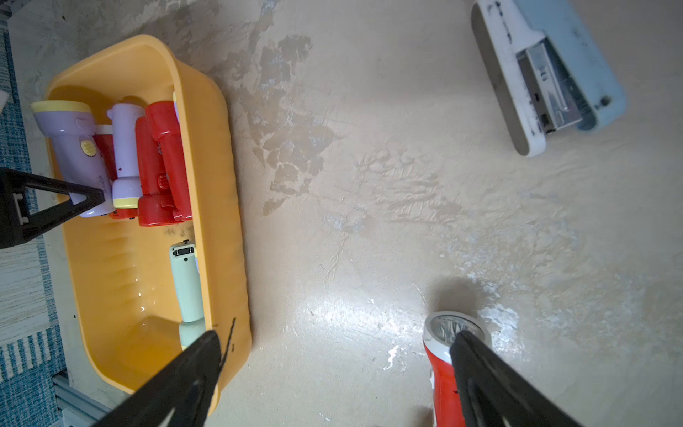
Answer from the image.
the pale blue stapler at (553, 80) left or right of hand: Right.
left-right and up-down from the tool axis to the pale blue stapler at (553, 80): Right 134 mm, up 89 mm.
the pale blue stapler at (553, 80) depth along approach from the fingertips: 107 mm.
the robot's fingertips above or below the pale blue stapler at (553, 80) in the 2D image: Below.
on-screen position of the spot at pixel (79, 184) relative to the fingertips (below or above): Above.
